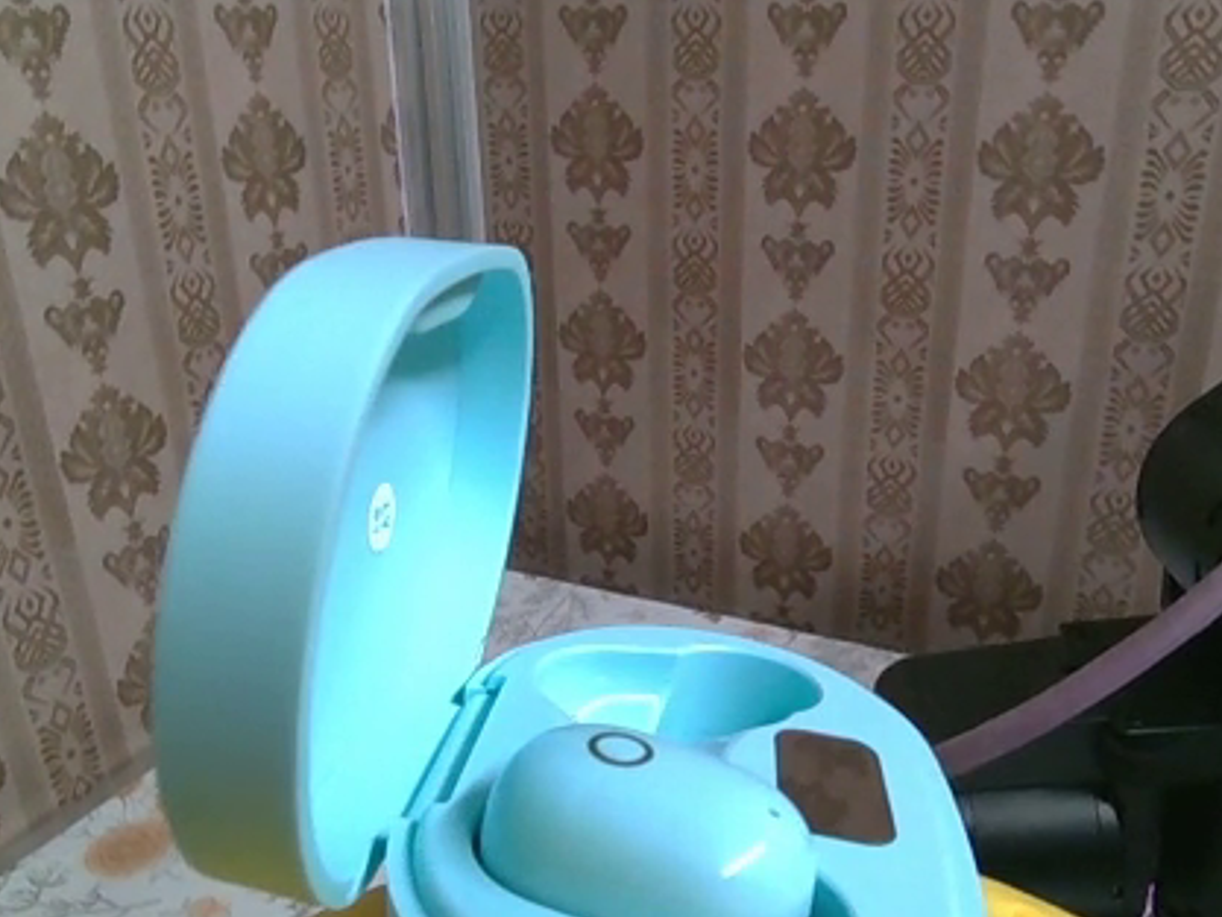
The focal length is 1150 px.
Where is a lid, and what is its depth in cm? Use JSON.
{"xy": [279, 561], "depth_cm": 6.4}
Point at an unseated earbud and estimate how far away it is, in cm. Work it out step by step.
Pixel: (625, 830)
Endpoints: (500, 774), (808, 911)
Size in pixels = sqrt((808 - 500)^2 + (911 - 774)^2) = 337 px
Actual size ≈ 2.1 cm
Distance from the camera = focal length * actual size / size in pixels = 1150 * 2.1 / 337 = 7.2 cm
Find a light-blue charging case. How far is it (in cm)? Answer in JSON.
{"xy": [358, 341], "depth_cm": 6.8}
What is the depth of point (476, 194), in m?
0.793
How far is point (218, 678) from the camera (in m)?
0.065
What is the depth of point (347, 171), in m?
0.735
